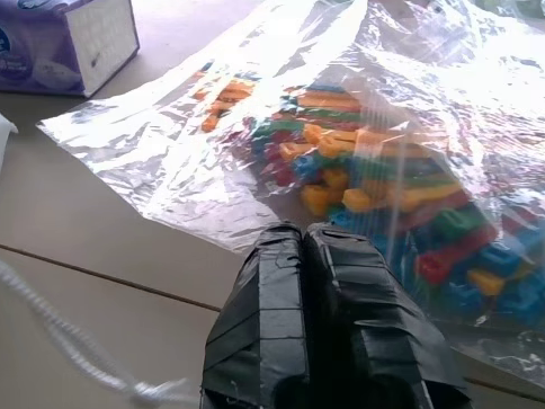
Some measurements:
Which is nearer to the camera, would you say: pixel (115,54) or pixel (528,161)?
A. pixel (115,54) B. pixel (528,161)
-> B
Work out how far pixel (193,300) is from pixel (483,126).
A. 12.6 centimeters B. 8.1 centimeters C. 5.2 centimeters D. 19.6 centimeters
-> A
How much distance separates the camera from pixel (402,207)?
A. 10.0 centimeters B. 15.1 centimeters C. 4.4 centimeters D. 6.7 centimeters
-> B
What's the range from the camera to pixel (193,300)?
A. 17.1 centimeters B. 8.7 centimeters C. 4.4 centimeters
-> A
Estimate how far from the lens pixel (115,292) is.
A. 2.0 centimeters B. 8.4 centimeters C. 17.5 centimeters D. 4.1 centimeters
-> C
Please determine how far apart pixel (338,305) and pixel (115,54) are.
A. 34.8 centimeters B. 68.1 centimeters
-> A
